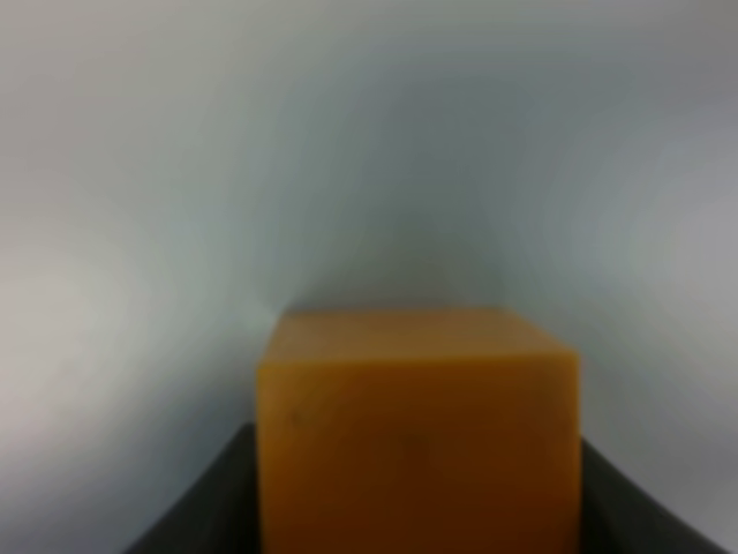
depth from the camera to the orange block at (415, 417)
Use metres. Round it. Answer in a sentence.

The orange block at (415, 417) appears at a camera distance of 0.09 metres.

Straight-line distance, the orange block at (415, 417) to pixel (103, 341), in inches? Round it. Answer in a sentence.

The segment joining the orange block at (415, 417) and pixel (103, 341) has a length of 2 inches.

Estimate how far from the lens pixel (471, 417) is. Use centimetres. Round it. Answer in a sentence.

Pixel (471, 417) appears at a camera distance of 9 centimetres.

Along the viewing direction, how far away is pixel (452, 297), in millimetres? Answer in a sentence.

In this image, the depth of pixel (452, 297) is roughly 124 millimetres.

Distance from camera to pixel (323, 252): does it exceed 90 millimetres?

yes

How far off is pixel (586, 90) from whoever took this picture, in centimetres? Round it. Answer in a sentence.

Pixel (586, 90) lies at roughly 13 centimetres from the camera.

